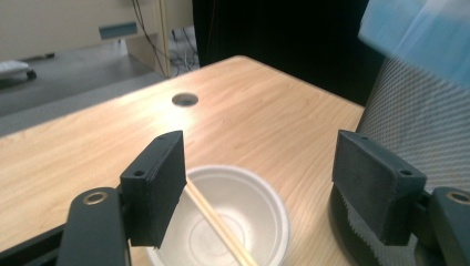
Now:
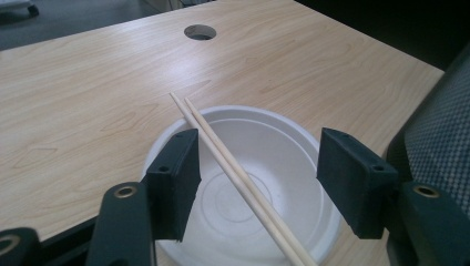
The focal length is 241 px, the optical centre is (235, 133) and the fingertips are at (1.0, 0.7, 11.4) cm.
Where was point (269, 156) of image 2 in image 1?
[240, 202]
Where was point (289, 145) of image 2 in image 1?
[253, 193]
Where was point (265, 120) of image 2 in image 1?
[235, 174]
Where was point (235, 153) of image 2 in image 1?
[214, 201]
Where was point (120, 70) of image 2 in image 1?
[121, 138]
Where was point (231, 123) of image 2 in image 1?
[209, 179]
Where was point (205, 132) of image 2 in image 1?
[189, 188]
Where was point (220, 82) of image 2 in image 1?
[201, 142]
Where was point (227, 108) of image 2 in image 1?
[206, 166]
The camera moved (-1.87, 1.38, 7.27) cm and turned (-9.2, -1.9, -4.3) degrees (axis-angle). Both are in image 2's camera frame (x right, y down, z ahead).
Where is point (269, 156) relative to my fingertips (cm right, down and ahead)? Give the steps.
In image 1: (240, 202)
Lens distortion: small
Corrected for the turn = (240, 202) rotated by (9.2, 1.9, 4.3) degrees = (244, 162)
Shift in x = 244 - 269 = -25 px
Pixels from centre = 244 - 235 = 9 px
Depth = (focal length * move right - pixels from centre * move ahead) / shift = (241 * (-1.87) - 9 * 7.27) / (-25) = (-450.67 - 65.43) / (-25) = -516.1 / (-25) = 20.6 cm
Right of the camera = (x - centre x) * depth / focal length = (269 - 235) * 20.6 / 241 = 2.9 cm
Down from the camera = (y - centre y) * depth / focal length = (156 - 133) * 20.6 / 241 = 2.0 cm
From the fingertips = (right, down, depth) - fingertips = (2.9, 2.0, 20.6) - (1.0, 0.7, 11.4) = (1.9, 1.3, 9.2) cm
Is that point where the fingertips would close? no
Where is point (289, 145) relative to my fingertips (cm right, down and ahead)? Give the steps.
In image 1: (253, 193)
Lens distortion: small
Corrected for the turn = (253, 193) rotated by (9.2, 1.9, 4.3) degrees = (257, 155)
Shift in x = 257 - 289 = -32 px
Pixels from centre = 257 - 235 = 22 px
Depth = (focal length * move right - pixels from centre * move ahead) / shift = (241 * (-1.87) - 22 * 7.27) / (-32) = (-450.67 - 159.94) / (-32) = -610.61 / (-32) = 19.1 cm
Right of the camera = (x - centre x) * depth / focal length = (289 - 235) * 19.1 / 241 = 4.3 cm
Down from the camera = (y - centre y) * depth / focal length = (145 - 133) * 19.1 / 241 = 1.0 cm
From the fingertips = (right, down, depth) - fingertips = (4.3, 1.0, 19.1) - (1.0, 0.7, 11.4) = (3.3, 0.3, 7.7) cm
Is that point where the fingertips would close? no
